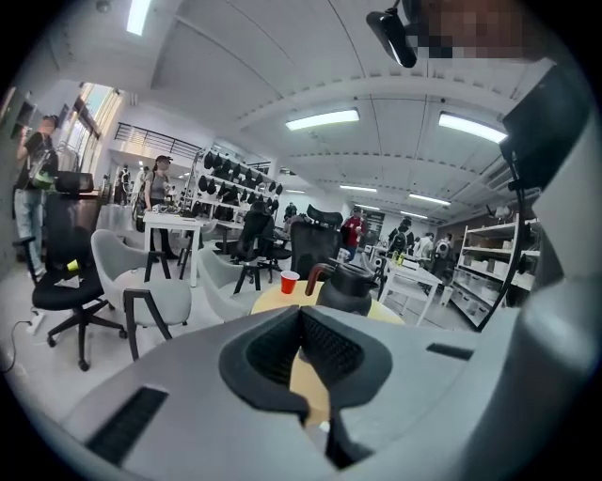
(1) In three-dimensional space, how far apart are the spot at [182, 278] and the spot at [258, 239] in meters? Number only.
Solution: 1.16
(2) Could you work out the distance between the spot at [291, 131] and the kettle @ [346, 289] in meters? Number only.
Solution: 3.51
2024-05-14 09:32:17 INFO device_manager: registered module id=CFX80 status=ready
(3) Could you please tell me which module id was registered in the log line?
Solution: The registered module id is CFX80.
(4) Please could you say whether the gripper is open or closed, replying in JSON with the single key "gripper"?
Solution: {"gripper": "open"}
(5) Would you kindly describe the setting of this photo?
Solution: It is a large, bright indoor workspace with white tables, chairs, shelves and several people.
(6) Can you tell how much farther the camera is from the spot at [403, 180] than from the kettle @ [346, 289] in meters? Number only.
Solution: 3.19
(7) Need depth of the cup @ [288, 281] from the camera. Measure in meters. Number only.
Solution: 0.54
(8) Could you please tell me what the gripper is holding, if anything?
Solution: The gripper does not appear to be holding anything.
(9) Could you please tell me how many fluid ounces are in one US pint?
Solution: 16 US fluid ounces
